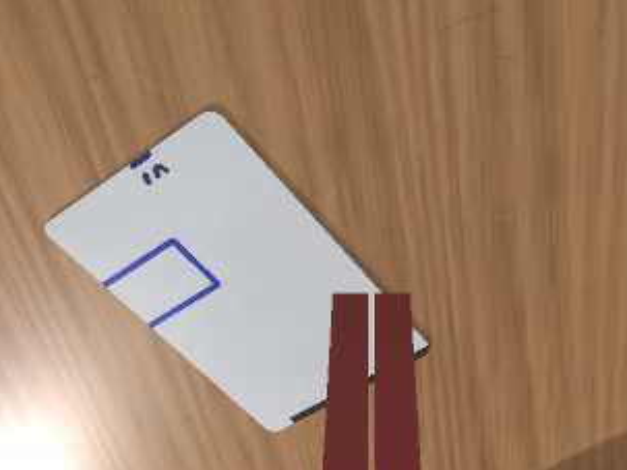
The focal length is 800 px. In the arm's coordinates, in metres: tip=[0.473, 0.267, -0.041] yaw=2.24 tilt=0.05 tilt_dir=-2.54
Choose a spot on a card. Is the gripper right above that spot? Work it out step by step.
Card: at (222, 266)
Going straight down, the gripper lands at: (370, 153)
Offset right in the picture ≈ -0.036 m
Offset up in the picture ≈ -0.030 m
Picture right, in the arm's axes = (cos(yaw), sin(yaw)) = (cos(2.24), sin(2.24)) = (-0.620, 0.784)
Picture up, in the arm's axes = (-sin(yaw), cos(yaw)) = (-0.784, -0.620)
Move = offset right · picture right + offset up · picture up = -0.036 · (-0.620, 0.784) + (-0.030) · (-0.784, -0.620) = (0.046, -0.010) m
New position = tip + move = (0.473, 0.267) + (0.046, -0.010) = (0.519, 0.257) m
Distance to move = √(0.046² + (-0.010)²) = 0.047 m
Lined up (within 0.02 m)? 0.047 ≥ 0.02, so no
